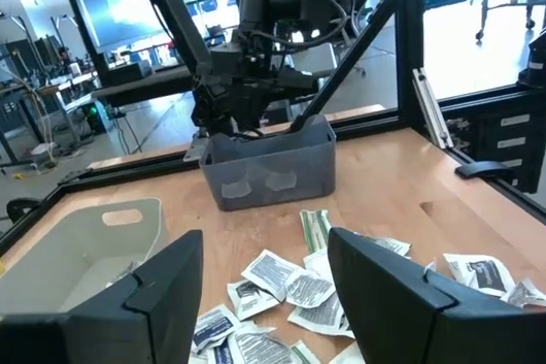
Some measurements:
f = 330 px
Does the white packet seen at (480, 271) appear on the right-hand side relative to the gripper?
Yes.
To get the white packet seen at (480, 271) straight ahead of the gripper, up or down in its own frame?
down
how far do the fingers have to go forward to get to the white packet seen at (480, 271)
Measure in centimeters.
15.1
